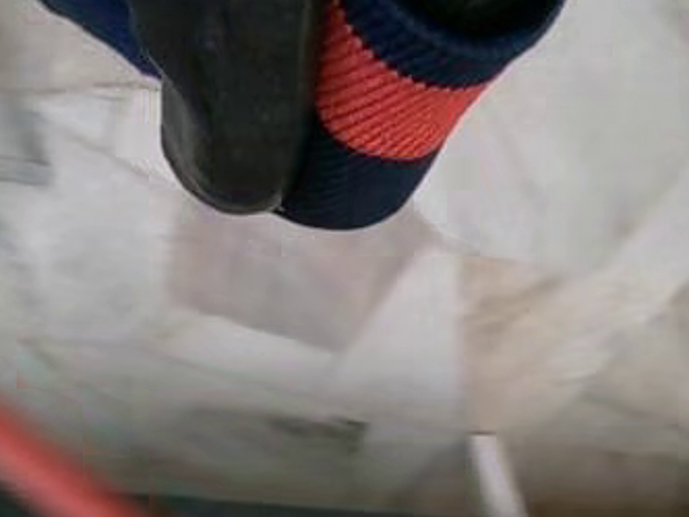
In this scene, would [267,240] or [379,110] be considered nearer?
[379,110]

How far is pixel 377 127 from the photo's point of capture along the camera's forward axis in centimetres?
6.9

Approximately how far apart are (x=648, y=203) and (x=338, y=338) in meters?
0.368

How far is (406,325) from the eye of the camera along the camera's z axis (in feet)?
3.152

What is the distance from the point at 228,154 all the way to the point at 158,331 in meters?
0.873

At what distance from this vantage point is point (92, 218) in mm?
827

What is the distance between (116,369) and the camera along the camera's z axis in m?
0.942

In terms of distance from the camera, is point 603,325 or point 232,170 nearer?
point 232,170

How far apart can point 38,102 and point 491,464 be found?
0.675 metres

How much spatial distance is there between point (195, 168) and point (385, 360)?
91.7 cm

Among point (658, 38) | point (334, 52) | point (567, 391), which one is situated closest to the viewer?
point (334, 52)

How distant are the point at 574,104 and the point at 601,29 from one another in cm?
7.6

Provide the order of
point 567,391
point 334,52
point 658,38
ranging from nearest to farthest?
point 334,52
point 658,38
point 567,391

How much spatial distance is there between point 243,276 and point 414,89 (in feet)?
2.739

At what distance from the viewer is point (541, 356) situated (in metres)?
1.011

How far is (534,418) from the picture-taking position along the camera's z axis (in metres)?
1.072

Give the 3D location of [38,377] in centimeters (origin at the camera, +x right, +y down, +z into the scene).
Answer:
(-35.4, 13.6, 93.4)

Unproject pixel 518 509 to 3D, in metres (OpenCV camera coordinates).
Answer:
(0.200, 0.291, 0.987)

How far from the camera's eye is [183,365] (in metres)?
0.953

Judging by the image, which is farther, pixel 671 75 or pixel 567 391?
pixel 567 391

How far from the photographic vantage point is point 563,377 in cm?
103.6

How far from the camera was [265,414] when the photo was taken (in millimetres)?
1016

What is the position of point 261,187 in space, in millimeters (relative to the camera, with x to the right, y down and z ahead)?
(-8, -7, 82)
